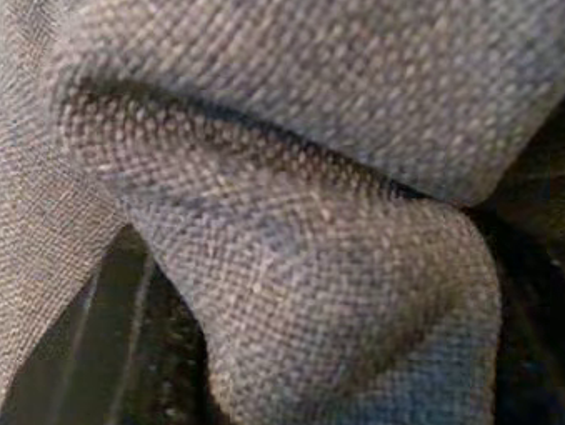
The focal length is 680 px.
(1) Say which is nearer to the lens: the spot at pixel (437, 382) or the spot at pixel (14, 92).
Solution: The spot at pixel (437, 382).
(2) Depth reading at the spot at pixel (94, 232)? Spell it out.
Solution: Four inches.
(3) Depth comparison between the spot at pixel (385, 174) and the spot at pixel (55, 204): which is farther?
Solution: The spot at pixel (55, 204).
